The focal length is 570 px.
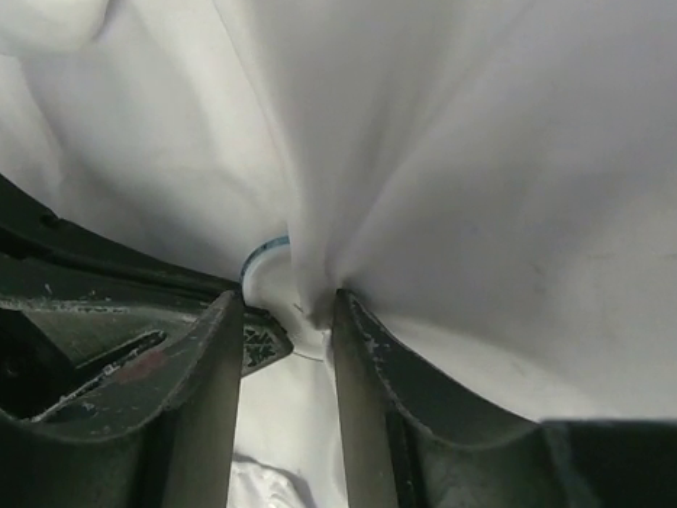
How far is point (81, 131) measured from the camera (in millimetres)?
184

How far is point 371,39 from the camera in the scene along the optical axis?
11.1 cm

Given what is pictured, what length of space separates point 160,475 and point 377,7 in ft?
0.291

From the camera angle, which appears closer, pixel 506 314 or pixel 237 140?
pixel 506 314

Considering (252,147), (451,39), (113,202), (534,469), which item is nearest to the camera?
(534,469)

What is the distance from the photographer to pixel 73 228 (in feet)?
0.565

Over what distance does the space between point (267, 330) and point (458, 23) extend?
9.3 centimetres

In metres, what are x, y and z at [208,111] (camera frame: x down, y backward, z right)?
(-0.039, -0.151, -0.036)

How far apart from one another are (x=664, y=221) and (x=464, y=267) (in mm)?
39

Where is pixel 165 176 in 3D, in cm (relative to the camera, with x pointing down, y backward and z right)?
(-2.4, -17.0, -5.3)

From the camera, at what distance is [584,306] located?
11.7cm

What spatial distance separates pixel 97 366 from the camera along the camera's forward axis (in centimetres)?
16.4

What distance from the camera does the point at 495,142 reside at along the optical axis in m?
0.108

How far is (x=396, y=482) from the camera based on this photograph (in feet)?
0.219

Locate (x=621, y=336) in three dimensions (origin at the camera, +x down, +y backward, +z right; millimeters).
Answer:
(16, -115, 55)

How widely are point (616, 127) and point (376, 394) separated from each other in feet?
0.198

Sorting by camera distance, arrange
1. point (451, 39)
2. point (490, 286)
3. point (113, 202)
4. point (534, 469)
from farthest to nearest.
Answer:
1. point (113, 202)
2. point (490, 286)
3. point (451, 39)
4. point (534, 469)

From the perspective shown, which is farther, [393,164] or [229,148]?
[229,148]

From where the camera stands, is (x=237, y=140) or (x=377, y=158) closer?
(x=377, y=158)

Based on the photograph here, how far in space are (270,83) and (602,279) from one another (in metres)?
0.078

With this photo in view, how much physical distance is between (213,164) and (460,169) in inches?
2.94

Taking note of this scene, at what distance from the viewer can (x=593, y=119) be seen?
0.099 metres

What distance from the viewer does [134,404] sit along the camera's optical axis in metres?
0.077
